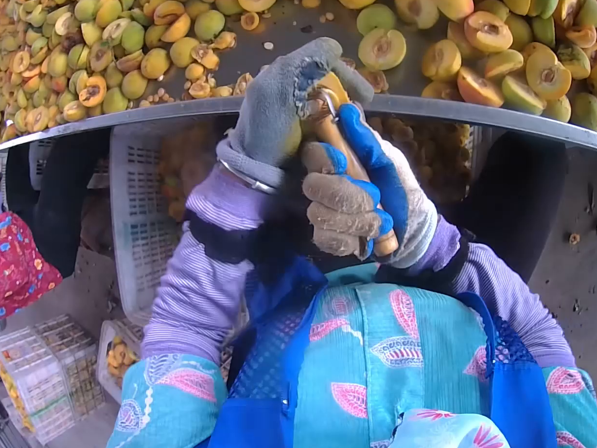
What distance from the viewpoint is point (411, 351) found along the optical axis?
0.661 ft

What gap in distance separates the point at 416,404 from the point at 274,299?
0.172 meters

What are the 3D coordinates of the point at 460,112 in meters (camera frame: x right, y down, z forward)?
(0.179, -0.121, 0.278)

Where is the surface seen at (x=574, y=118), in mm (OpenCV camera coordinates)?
(385, -143, 260)

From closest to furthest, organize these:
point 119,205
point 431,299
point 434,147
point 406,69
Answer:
point 431,299
point 406,69
point 434,147
point 119,205

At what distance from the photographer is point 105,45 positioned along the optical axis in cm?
40.5

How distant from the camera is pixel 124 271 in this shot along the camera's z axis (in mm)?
666

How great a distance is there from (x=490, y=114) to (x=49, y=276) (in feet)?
3.700

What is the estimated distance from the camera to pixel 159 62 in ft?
1.367

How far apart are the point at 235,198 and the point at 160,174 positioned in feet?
2.283

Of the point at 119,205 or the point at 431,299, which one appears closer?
the point at 431,299

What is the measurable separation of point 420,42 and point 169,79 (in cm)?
41.3

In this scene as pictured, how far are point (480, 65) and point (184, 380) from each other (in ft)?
1.565

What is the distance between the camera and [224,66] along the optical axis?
41.0cm

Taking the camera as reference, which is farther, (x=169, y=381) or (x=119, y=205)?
(x=119, y=205)

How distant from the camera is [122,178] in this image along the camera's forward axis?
0.670 metres

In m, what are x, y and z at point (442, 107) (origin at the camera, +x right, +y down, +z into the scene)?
(0.159, -0.127, 0.283)

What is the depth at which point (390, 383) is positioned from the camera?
0.616 ft

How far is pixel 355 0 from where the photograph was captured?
315 millimetres

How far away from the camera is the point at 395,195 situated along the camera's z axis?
21.6cm

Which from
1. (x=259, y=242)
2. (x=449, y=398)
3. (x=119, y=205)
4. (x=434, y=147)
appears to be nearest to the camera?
(x=449, y=398)

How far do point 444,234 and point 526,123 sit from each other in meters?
0.181

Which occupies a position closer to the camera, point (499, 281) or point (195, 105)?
point (499, 281)
